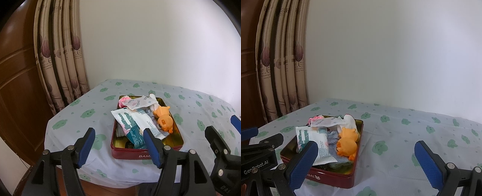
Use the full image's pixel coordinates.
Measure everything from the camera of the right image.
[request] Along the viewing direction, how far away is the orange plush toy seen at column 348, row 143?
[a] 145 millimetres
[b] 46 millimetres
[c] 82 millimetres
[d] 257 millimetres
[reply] [d]
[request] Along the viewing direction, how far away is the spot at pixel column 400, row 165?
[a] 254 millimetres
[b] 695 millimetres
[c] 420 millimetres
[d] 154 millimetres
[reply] [a]
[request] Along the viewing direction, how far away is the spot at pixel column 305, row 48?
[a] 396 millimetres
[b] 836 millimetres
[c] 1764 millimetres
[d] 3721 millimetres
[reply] [b]
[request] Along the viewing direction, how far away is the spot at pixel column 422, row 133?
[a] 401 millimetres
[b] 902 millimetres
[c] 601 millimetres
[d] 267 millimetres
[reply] [a]
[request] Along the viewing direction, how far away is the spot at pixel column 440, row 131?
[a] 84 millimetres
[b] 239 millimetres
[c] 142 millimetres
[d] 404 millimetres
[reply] [d]
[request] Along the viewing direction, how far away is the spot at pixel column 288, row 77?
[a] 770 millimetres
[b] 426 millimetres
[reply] [a]
